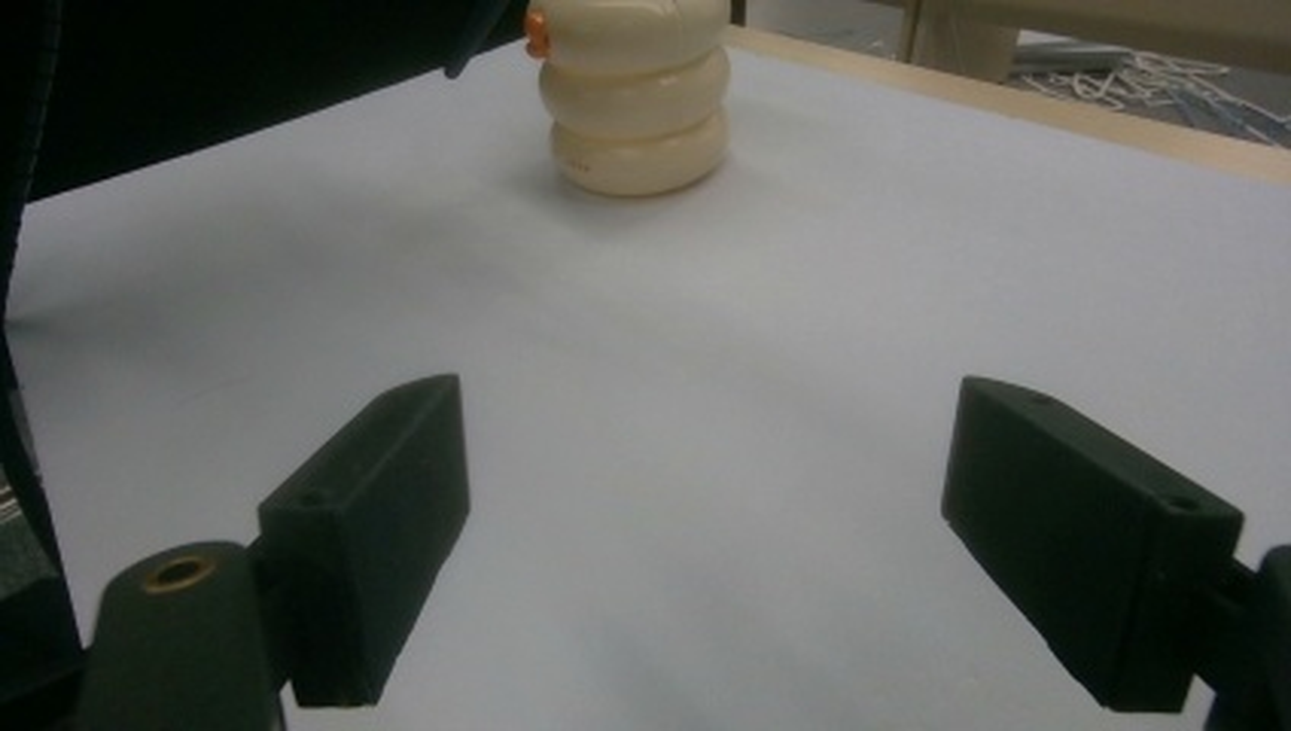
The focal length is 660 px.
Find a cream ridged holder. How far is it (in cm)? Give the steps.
Pixel: (640, 95)
Edge pixels: (543, 98), (723, 98)
Size in pixels = 723 - 543 = 180 px
Actual size: about 9.3 cm
Depth = focal length * actual size / size in pixels = 660 * 9.3 / 180 = 34.1 cm
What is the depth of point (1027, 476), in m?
0.08
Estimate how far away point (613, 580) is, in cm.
19.9
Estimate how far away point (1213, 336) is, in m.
0.25
